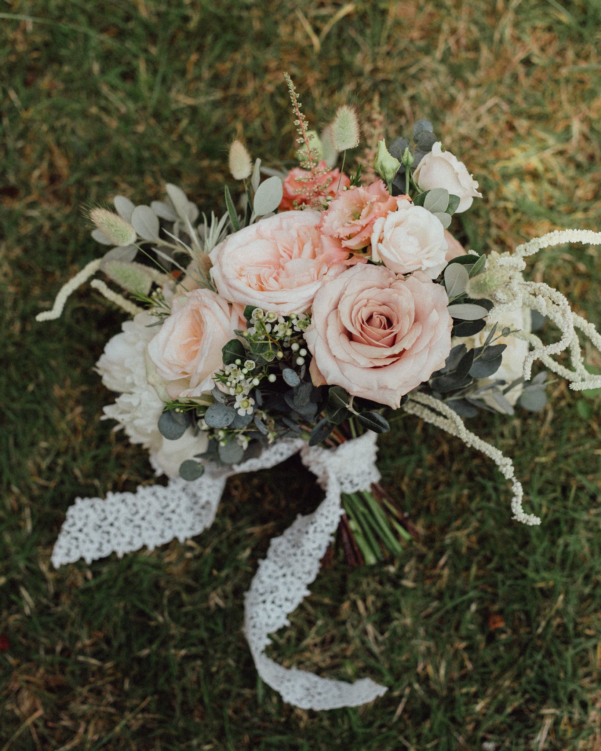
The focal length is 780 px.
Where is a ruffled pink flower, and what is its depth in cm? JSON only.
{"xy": [276, 263], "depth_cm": 50.9}
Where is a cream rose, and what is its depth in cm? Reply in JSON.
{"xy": [378, 333], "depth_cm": 48.3}
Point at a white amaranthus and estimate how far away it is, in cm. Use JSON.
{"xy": [470, 439], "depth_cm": 57.9}
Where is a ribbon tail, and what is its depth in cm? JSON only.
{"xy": [303, 571], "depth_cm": 71.0}
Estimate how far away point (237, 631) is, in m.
0.76
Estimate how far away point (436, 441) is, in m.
0.78
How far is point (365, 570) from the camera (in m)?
0.76
